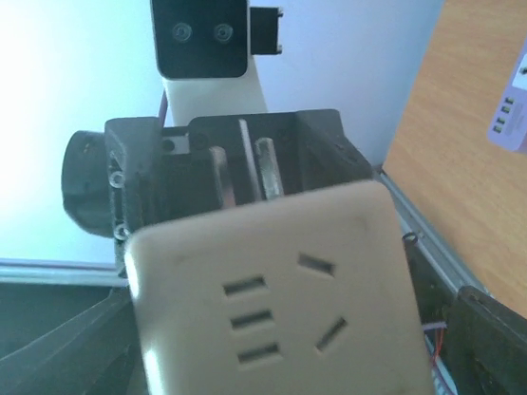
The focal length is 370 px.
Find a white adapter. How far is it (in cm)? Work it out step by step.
Position in the image: (279, 300)
Opposite edges: (141, 338), (412, 289)
Size in pixels = sqrt((412 - 141)^2 + (338 - 289)^2) = 275 px
Real size ≈ 5.3 cm
Depth = focal length * real size / size in pixels = 370 * 5.3 / 275 = 7.1 cm
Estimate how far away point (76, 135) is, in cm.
24.2
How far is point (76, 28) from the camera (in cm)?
53.7
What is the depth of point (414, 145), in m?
0.59
